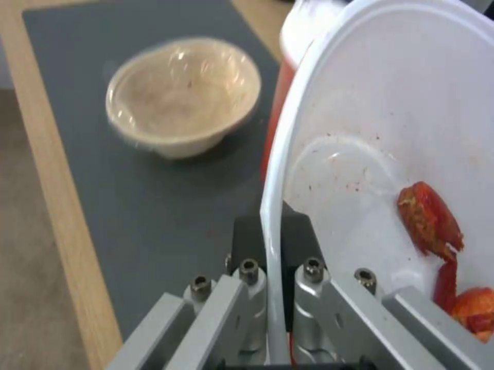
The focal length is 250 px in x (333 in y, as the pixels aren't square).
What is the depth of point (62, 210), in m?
0.301
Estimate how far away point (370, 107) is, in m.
0.179
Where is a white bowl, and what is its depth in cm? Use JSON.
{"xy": [184, 93], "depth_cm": 39.3}
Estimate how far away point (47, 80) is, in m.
0.377
